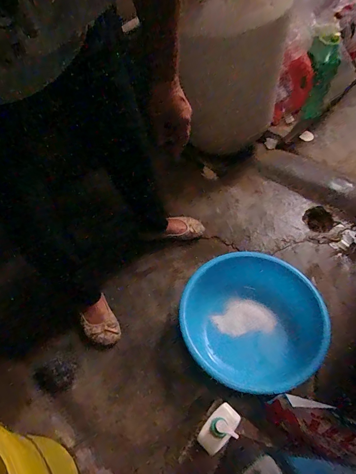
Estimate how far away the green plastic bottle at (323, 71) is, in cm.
123.0
